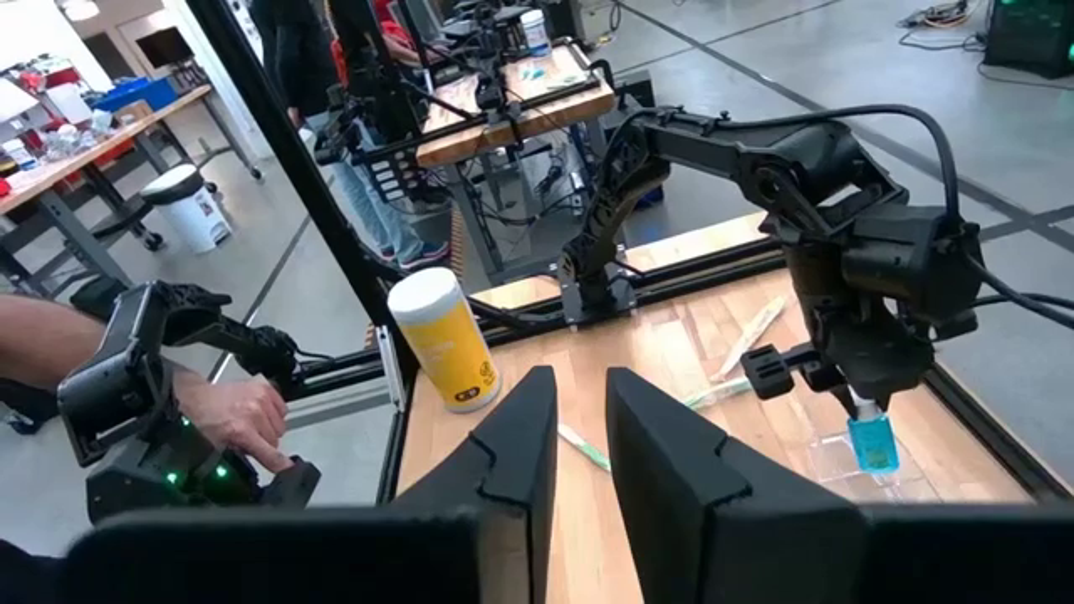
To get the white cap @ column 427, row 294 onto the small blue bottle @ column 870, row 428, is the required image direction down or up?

Down

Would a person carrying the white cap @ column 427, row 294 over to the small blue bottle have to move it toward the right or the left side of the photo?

Right

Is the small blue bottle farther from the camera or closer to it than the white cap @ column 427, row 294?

Closer

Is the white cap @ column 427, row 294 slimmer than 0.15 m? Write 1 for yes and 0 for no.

1

